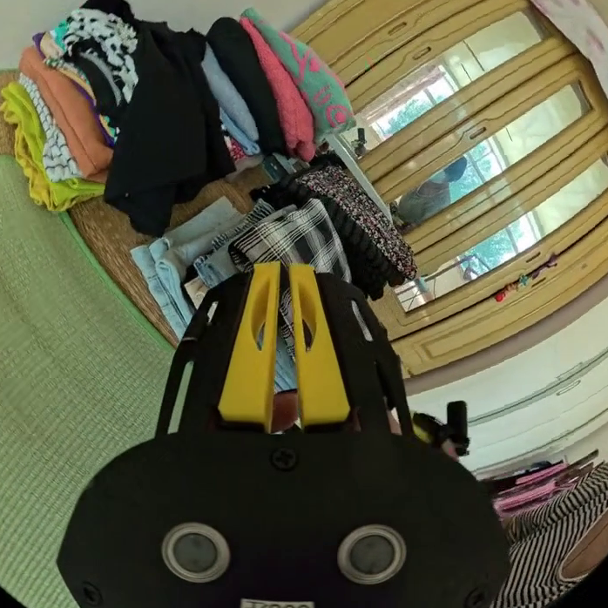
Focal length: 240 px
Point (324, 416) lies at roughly 66 millimeters from the camera.
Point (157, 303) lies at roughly 285 millimeters from the camera.
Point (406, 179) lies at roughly 846 millimeters from the camera.
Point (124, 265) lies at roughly 264 millimeters from the camera.
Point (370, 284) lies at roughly 591 millimeters from the camera.
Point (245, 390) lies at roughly 70 millimeters from the camera.
